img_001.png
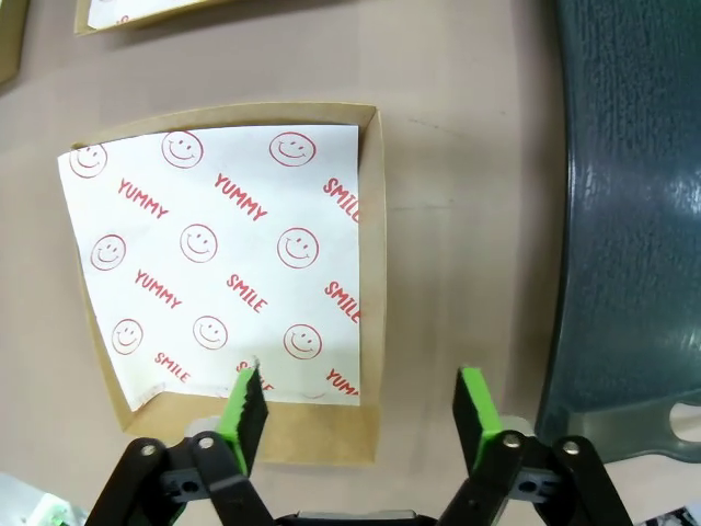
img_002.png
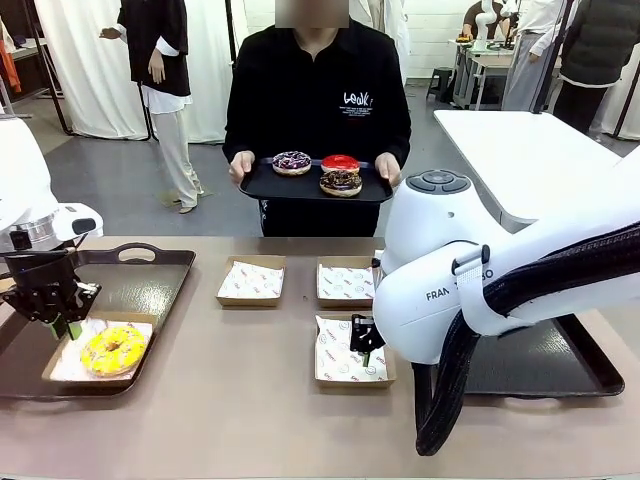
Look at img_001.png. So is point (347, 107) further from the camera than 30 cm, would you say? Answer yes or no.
No.

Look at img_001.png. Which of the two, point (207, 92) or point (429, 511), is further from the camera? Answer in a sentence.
Of point (207, 92) and point (429, 511), the more distant from the viewpoint is point (429, 511).

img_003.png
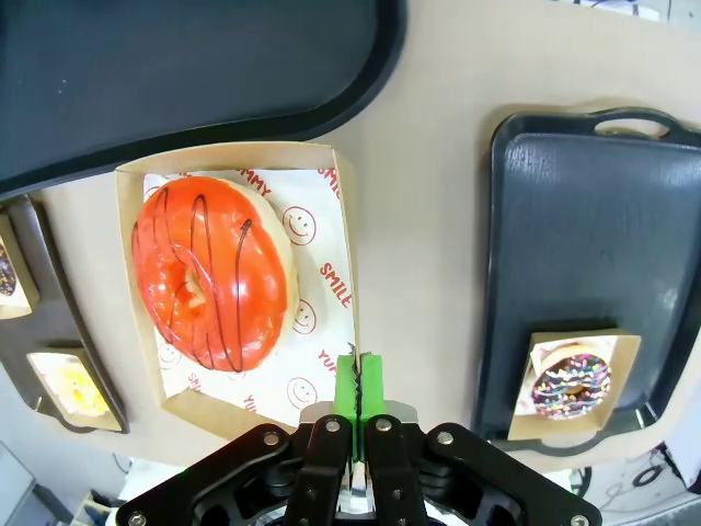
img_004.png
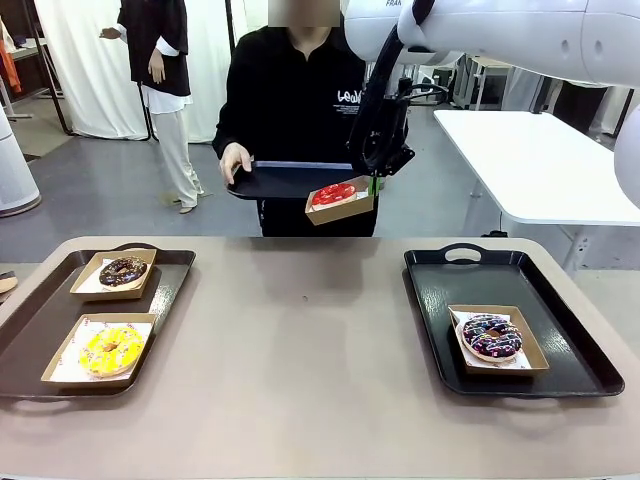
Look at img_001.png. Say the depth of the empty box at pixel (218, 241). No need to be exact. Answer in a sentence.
The estimated depth of the empty box at pixel (218, 241) from the camera is 16 cm.

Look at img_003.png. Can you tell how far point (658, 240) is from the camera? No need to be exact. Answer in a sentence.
By my estimate, point (658, 240) is 32 cm from the camera.

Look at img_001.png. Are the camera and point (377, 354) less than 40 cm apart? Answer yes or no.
Yes.

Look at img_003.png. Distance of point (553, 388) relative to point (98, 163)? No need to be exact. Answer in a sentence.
From point (98, 163) to point (553, 388) it is 52 cm.

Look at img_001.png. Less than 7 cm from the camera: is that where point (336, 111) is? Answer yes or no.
No.

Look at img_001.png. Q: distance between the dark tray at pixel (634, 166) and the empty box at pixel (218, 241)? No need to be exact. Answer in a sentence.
The distance from the dark tray at pixel (634, 166) to the empty box at pixel (218, 241) is 19 cm.

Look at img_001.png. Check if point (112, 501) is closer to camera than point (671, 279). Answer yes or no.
Yes.

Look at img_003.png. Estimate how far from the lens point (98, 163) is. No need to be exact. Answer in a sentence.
From where the picture was taken, point (98, 163) is about 34 cm away.

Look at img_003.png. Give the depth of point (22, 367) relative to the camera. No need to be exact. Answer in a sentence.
The photo places point (22, 367) at a depth of 52 cm.

